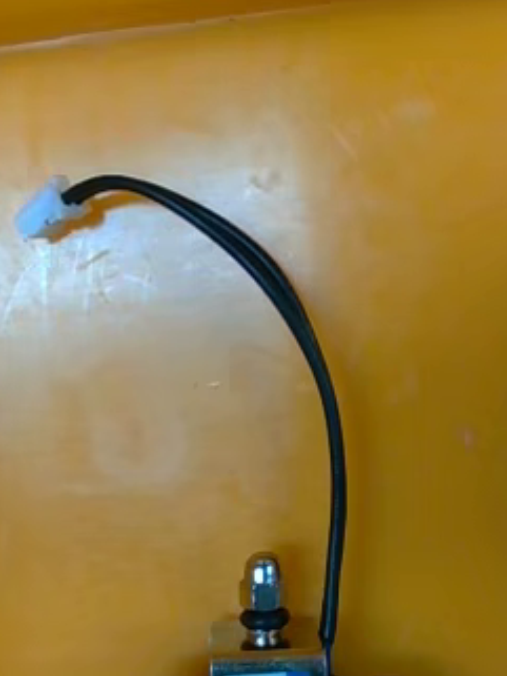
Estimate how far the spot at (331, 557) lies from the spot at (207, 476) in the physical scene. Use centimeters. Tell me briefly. roughly 1.9 cm
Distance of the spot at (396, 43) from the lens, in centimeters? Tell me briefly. 10.8 cm from the camera.
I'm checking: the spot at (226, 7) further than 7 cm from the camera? yes
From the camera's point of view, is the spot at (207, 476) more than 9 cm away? yes
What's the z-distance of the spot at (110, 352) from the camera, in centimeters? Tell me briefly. About 11.4 cm from the camera.
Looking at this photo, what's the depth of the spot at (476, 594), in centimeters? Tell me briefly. The camera is 10.6 cm from the spot at (476, 594).
